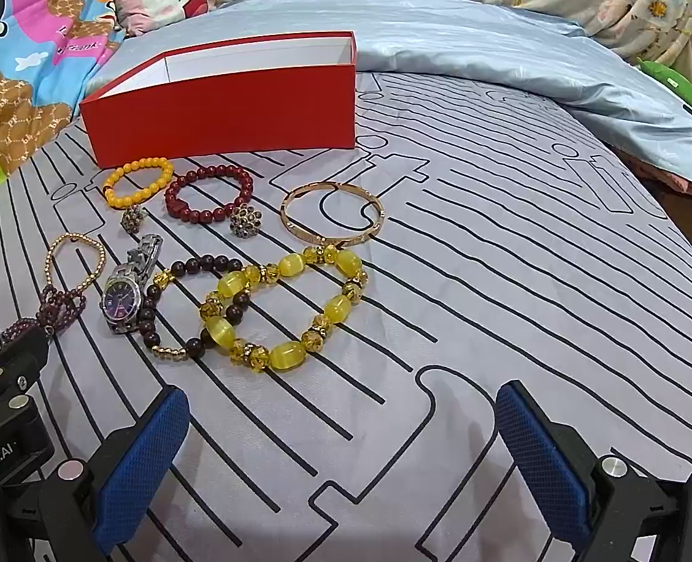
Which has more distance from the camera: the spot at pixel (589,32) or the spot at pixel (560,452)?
The spot at pixel (589,32).

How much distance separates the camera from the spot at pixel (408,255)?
Approx. 19.4 centimeters.

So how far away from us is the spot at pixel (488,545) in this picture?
Approx. 9.7 centimeters.

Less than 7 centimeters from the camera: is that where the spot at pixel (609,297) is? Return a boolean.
False

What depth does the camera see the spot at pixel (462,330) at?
Approx. 16.0 centimeters.

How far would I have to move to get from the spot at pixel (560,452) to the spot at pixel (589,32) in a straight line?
Approx. 136.0 centimeters.

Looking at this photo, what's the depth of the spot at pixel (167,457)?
Approx. 9.3 centimeters.

